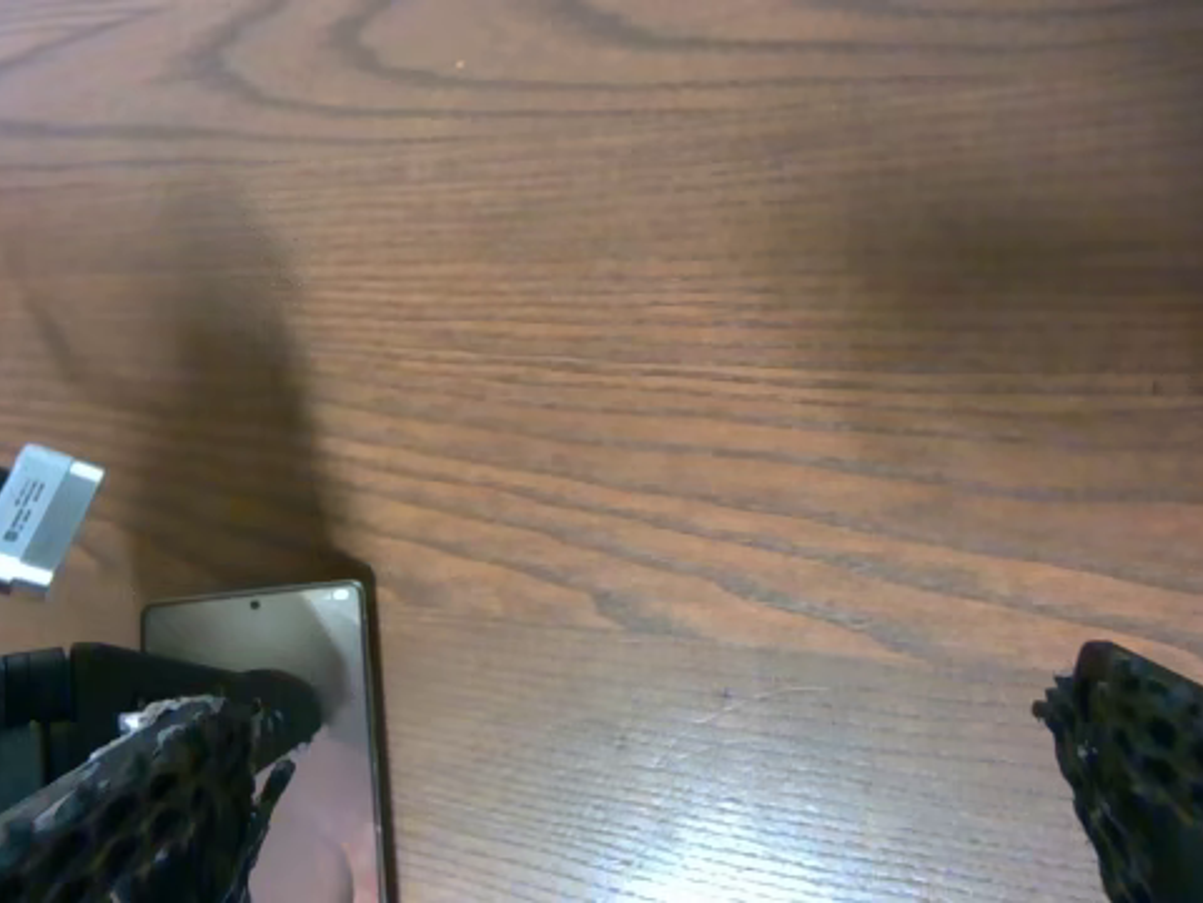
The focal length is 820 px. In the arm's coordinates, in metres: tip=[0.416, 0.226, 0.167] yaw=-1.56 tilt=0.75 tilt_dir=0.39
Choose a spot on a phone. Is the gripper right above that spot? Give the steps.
Phone: at (294, 628)
Going straight down, the gripper lands at: (809, 694)
Gap right in the image ≈ -0.191 m
Gap up in the image ≈ 0.021 m
Image right, in the arm's axes = (cos(yaw), sin(yaw)) = (cos(-1.56), sin(-1.56)) = (0.011, -1.000)
Image up, in the arm's axes = (-sin(yaw), cos(yaw)) = (1.000, 0.011)
Move = gap right * image right + gap up * image up = -0.191 * (0.011, -1.000) + 0.021 * (1.000, 0.011) = (0.019, 0.191) m
New position = tip + move = (0.416, 0.226) + (0.019, 0.191) = (0.435, 0.417) m
Length of the move = sqrt(0.019^2 + 0.191^2) = 0.192 m
Lined up (within 0.02 m)? 0.192 >= 0.02, so no
